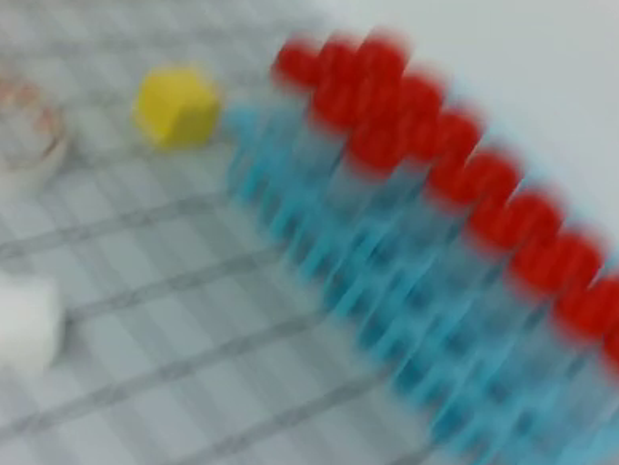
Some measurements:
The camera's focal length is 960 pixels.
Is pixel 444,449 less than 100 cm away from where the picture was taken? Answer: yes
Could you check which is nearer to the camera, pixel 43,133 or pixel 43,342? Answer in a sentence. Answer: The nearer to the camera, of pixel 43,133 and pixel 43,342, is pixel 43,342.
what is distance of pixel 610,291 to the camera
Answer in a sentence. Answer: As far as I can tell, pixel 610,291 is 52.2 cm from the camera.
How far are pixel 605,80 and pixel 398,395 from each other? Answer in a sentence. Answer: The distance of pixel 605,80 from pixel 398,395 is about 27.1 cm.
